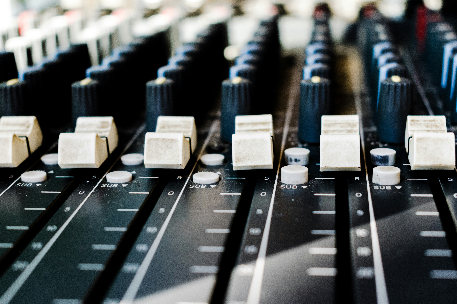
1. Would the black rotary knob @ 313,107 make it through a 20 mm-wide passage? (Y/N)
Y.
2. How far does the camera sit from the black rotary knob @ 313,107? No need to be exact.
24 cm.
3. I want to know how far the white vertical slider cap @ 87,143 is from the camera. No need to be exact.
22 cm.
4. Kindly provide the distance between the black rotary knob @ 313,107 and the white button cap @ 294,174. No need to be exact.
4 cm.
